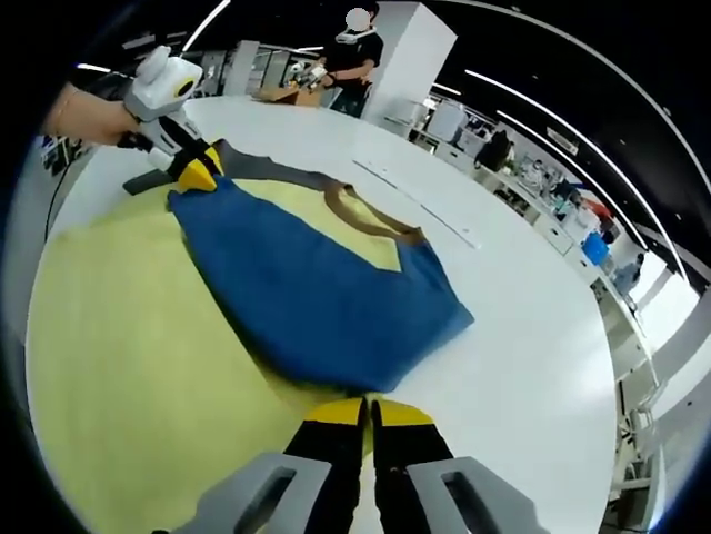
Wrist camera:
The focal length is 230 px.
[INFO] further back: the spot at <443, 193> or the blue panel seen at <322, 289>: spot at <443, 193>
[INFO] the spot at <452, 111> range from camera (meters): 1.699
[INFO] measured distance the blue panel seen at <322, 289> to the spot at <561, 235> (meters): 2.201
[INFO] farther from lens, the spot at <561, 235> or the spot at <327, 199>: spot at <561, 235>
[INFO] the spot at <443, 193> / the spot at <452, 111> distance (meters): 2.063
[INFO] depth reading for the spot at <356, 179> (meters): 0.351
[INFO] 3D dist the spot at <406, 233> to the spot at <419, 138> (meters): 2.621
